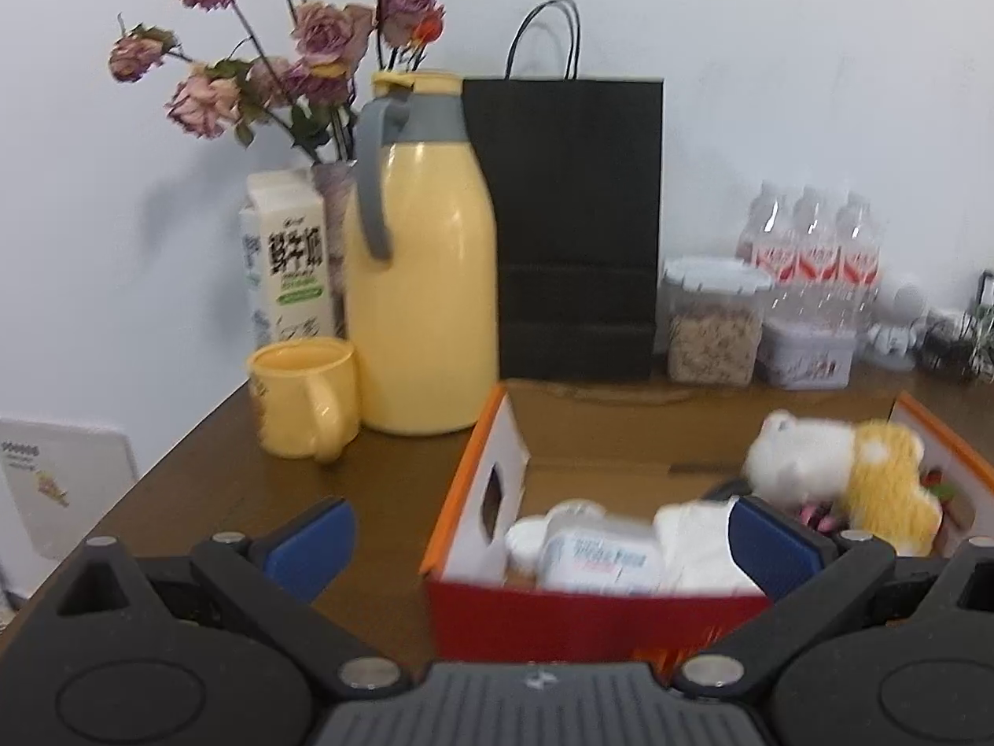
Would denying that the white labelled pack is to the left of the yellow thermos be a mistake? no
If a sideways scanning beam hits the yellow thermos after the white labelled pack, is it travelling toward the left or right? left
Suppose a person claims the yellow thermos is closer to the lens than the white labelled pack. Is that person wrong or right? wrong
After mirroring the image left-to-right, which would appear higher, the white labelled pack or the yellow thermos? the yellow thermos
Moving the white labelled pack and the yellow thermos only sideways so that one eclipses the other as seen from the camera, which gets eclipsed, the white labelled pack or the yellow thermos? the yellow thermos
